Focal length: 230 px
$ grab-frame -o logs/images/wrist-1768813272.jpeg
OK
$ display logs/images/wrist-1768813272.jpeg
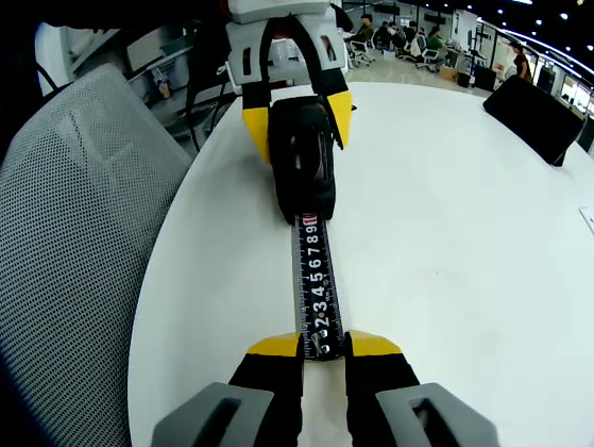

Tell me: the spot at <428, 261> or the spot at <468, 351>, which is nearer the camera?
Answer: spot at <468, 351>
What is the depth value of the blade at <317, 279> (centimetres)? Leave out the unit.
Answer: 13.8
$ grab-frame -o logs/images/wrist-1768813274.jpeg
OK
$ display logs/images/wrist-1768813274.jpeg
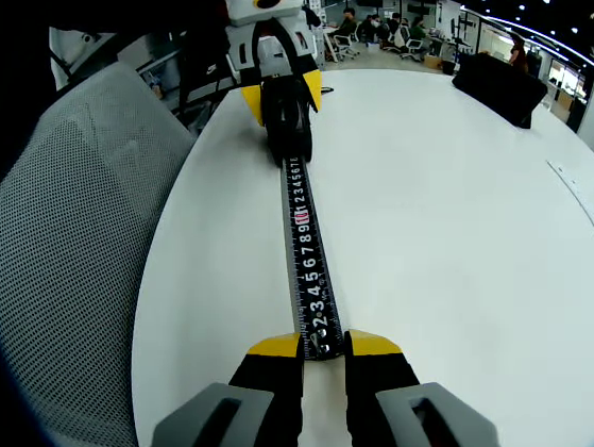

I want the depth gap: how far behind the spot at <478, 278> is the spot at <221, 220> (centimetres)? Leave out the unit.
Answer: 7.6
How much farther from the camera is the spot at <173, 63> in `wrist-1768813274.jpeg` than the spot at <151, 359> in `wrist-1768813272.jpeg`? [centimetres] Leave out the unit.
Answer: 79.6
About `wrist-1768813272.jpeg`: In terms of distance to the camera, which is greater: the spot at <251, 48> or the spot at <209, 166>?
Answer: spot at <209, 166>
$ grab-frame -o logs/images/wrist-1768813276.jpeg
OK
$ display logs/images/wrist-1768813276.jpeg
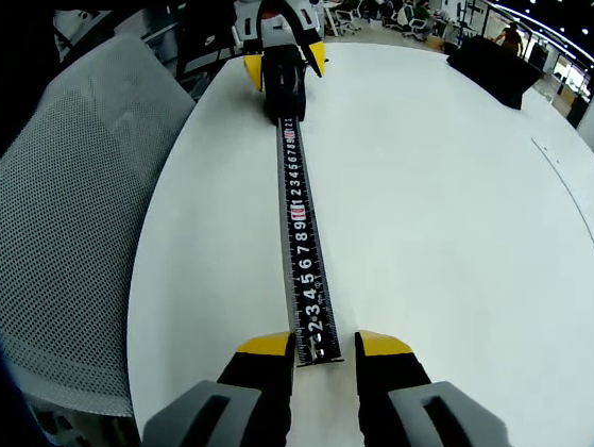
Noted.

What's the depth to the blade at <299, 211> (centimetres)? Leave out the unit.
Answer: 16.9
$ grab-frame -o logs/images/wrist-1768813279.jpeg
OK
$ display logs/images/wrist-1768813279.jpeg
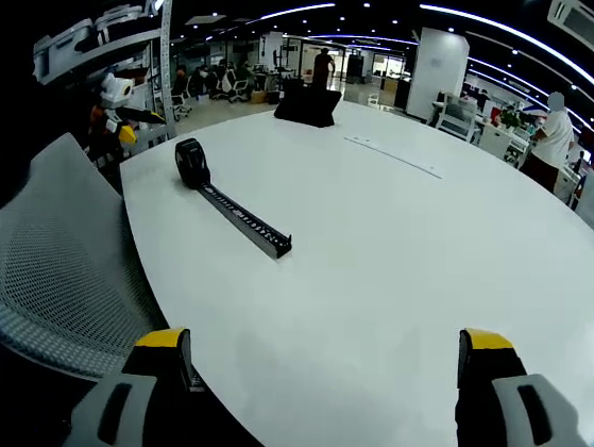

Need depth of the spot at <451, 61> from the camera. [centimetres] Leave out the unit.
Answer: 303.6
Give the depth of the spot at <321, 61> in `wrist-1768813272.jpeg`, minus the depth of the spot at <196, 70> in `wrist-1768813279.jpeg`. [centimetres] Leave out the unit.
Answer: -400.6
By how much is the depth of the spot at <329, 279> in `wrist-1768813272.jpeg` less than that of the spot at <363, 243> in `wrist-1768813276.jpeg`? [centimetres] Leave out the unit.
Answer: 2.2
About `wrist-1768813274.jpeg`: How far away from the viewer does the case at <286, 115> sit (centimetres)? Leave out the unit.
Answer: 19.7
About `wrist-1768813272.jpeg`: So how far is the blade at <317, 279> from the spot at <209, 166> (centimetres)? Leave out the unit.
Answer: 20.8
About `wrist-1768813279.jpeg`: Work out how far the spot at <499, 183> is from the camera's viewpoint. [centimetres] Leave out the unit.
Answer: 50.4
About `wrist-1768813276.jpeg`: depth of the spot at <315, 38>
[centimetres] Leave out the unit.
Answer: 21.5
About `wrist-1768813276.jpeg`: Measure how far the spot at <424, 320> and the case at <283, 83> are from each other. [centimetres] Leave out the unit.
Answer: 24.9
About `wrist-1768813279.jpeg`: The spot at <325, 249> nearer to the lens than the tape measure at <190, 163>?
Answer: yes
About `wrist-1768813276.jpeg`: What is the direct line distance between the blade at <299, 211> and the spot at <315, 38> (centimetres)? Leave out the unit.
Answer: 23.0
